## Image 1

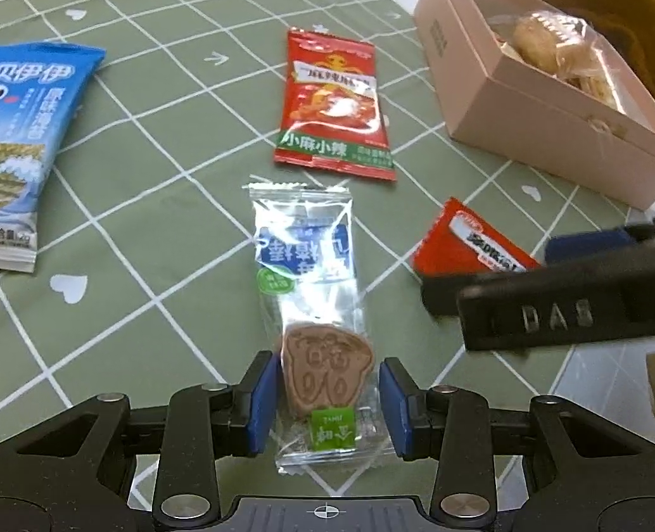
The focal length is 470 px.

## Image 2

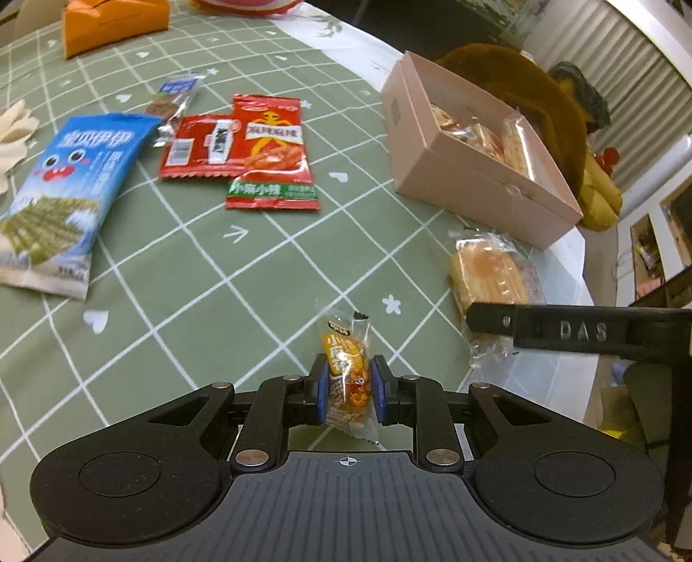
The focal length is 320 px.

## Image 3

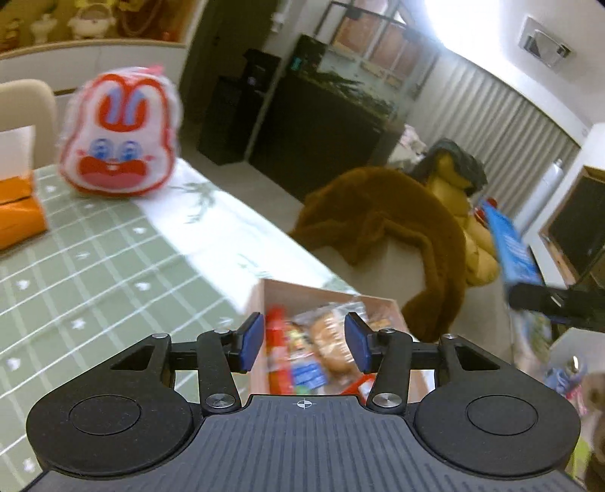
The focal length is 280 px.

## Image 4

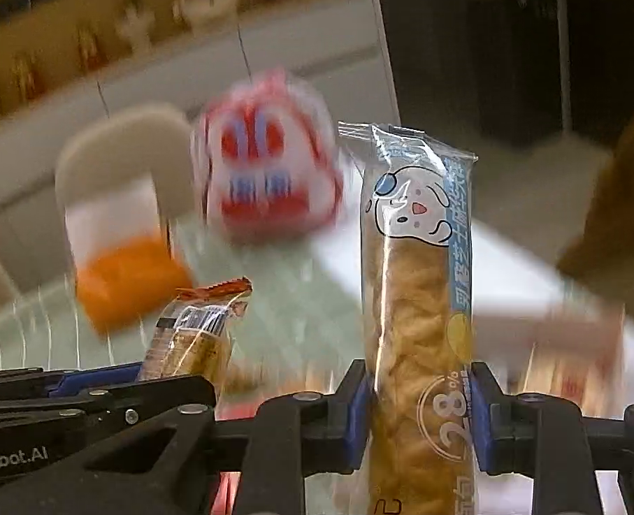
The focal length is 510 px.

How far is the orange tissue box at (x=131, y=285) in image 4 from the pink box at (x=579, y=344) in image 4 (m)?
0.532
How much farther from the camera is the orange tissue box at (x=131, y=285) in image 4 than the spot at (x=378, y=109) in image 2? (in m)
0.326
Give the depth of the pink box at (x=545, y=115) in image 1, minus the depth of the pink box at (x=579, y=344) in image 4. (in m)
-0.142
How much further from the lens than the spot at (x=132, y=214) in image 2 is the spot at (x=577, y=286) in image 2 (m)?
0.156
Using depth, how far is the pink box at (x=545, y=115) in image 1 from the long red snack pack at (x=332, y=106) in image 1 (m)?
0.137
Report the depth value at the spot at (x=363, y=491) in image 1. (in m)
0.148
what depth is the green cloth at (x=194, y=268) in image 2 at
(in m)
0.169
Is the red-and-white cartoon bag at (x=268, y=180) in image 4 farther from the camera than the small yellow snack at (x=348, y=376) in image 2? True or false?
True.
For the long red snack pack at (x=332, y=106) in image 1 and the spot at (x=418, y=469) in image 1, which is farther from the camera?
long red snack pack at (x=332, y=106) in image 1
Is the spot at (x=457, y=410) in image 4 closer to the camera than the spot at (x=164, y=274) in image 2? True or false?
True.
